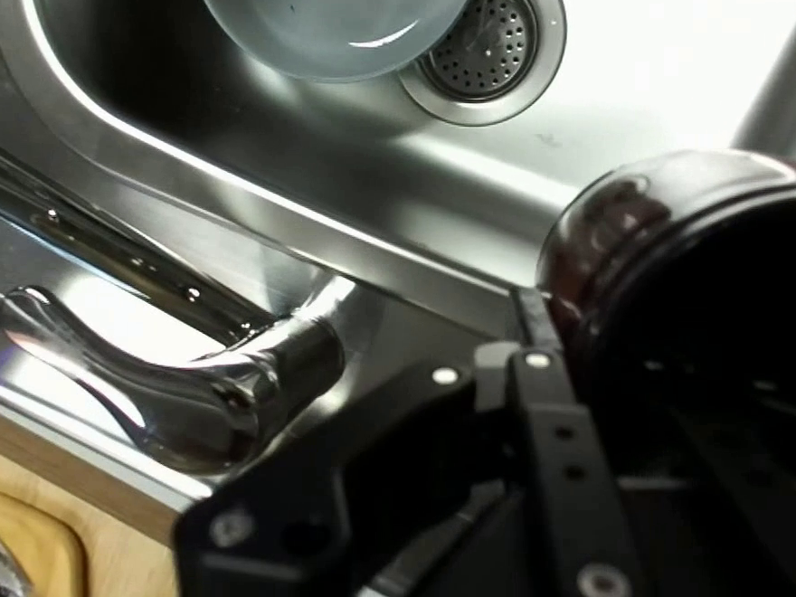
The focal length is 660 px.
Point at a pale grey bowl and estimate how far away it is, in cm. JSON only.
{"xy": [337, 13], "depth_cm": 44.8}
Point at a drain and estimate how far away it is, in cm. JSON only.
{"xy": [486, 43], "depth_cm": 43.9}
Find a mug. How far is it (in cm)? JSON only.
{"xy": [680, 190], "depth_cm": 14.7}
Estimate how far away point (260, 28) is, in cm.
43.3
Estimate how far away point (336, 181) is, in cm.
46.0
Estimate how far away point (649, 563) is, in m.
0.081
